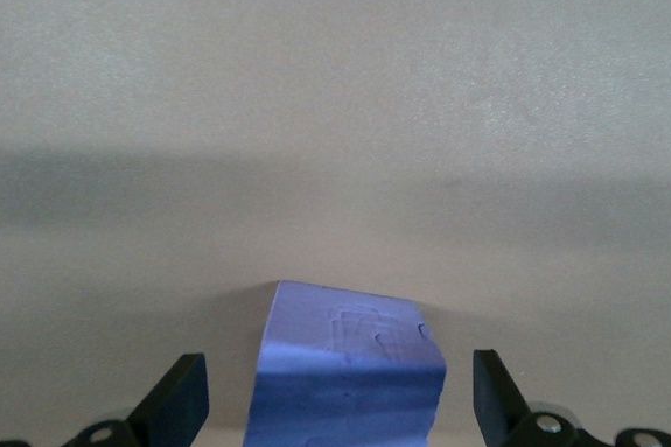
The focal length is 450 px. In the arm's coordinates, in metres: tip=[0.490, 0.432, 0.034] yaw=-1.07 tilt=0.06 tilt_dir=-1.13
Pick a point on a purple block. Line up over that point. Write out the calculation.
Purple block: pixel (343, 378)
Going straight down, the gripper lands at: (341, 356)
Offset right in the picture ~ 0.000 m
Offset up in the picture ~ 0.001 m
Picture right, in the arm's axes = (cos(yaw), sin(yaw)) = (cos(-1.07), sin(-1.07)) = (0.480, -0.877)
Picture up, in the arm's axes = (-sin(yaw), cos(yaw)) = (0.877, 0.480)
Move = offset right * picture right + offset up * picture up = 0.000 * (0.480, -0.877) + 0.001 * (0.877, 0.480) = (0.001, 0.000) m
Target = tip + move = (0.490, 0.432) + (0.001, 0.000) = (0.491, 0.432) m
Distance to move = sqrt(0.001**2 + 0.000**2) = 0.001 m
Already lined up (within 0.02 m)? 0.001 < 0.02, so yes
